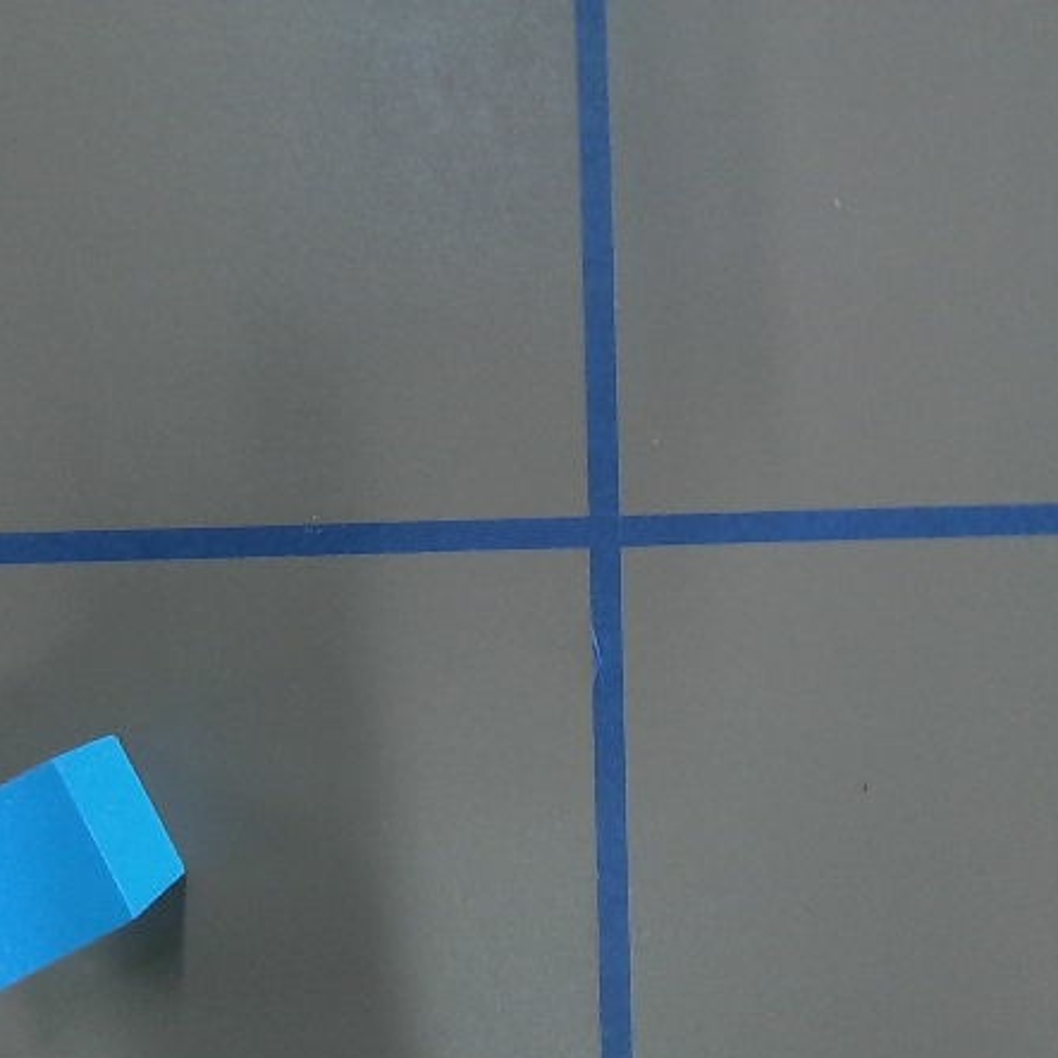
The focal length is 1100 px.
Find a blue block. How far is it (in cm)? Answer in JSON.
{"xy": [34, 870], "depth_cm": 30.2}
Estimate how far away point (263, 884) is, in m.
0.356
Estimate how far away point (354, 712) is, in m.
0.357
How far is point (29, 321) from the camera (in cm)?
35.9
